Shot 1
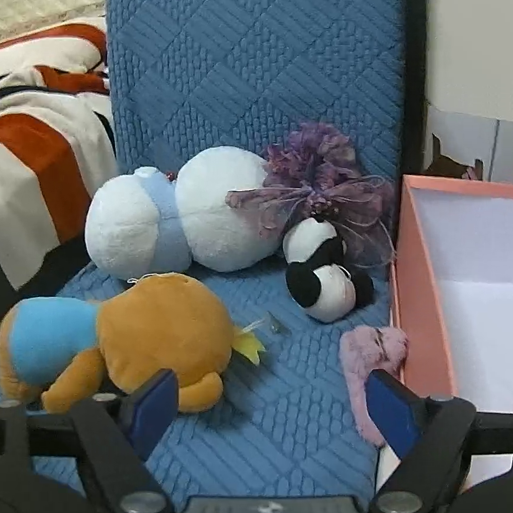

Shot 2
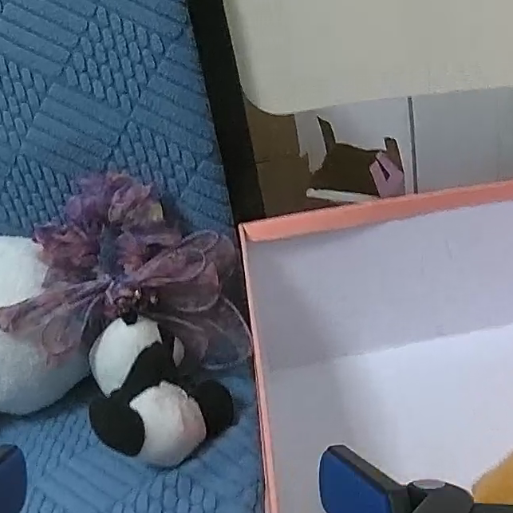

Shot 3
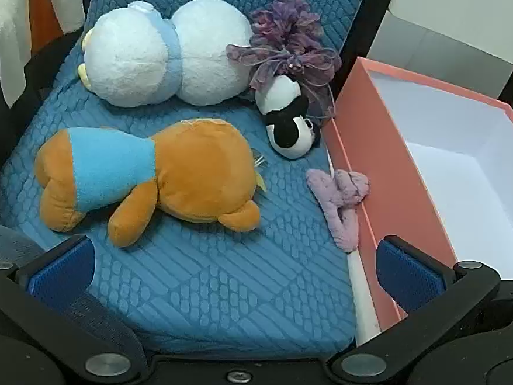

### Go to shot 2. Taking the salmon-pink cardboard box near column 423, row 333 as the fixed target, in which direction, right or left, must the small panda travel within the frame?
Right

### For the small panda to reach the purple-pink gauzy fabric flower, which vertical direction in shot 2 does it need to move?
Up

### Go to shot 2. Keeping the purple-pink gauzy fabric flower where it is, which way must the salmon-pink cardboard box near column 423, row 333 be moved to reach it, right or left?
Left

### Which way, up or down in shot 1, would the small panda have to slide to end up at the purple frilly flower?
Up

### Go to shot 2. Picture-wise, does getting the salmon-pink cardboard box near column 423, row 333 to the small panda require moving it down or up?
Down

